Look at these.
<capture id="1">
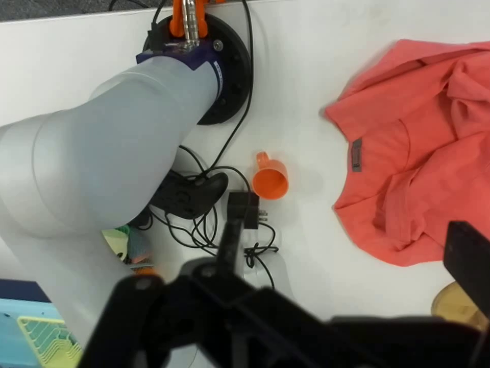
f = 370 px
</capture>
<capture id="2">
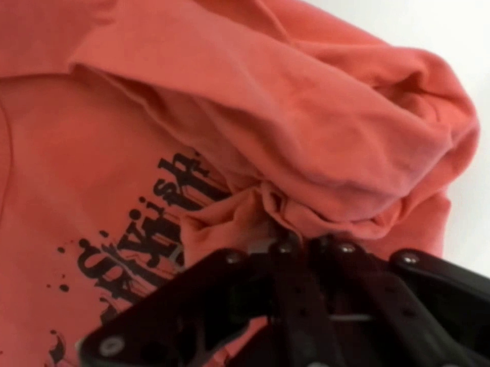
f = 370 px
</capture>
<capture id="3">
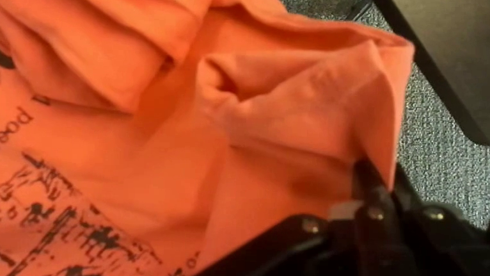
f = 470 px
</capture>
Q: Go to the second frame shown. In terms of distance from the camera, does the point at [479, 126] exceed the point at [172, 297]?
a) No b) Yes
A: b) Yes
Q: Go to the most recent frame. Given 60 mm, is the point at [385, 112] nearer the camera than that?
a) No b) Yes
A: a) No
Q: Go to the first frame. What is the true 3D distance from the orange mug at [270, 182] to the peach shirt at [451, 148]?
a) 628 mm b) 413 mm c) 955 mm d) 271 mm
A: d) 271 mm
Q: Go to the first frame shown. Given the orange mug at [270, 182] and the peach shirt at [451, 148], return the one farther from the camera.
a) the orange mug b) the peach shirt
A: a) the orange mug
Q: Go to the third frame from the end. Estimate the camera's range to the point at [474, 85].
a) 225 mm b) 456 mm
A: b) 456 mm
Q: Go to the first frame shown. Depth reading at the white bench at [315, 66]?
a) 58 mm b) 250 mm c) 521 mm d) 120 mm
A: c) 521 mm
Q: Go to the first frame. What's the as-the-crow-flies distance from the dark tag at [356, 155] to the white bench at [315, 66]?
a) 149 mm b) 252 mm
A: a) 149 mm
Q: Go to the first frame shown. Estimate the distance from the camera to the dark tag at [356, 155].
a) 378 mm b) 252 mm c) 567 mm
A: c) 567 mm
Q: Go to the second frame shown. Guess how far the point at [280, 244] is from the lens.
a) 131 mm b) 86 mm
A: a) 131 mm
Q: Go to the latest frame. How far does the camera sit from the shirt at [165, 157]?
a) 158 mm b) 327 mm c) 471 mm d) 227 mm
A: d) 227 mm
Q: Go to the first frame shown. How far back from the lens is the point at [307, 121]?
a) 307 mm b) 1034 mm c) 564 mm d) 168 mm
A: c) 564 mm
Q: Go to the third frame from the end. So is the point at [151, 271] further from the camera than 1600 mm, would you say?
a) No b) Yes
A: a) No
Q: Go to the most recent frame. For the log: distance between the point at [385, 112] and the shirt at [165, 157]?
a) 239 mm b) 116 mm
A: b) 116 mm
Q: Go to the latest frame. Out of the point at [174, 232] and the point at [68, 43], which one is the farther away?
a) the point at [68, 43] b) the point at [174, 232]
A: b) the point at [174, 232]
